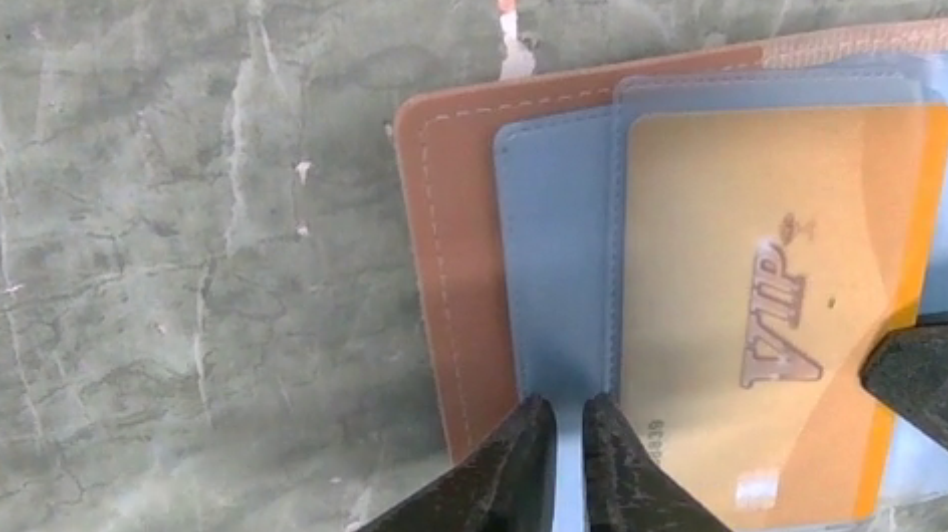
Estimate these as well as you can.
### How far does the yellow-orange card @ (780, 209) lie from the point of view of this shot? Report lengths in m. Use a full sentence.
The depth of the yellow-orange card @ (780, 209) is 0.142m.

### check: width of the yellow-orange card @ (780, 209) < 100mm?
yes

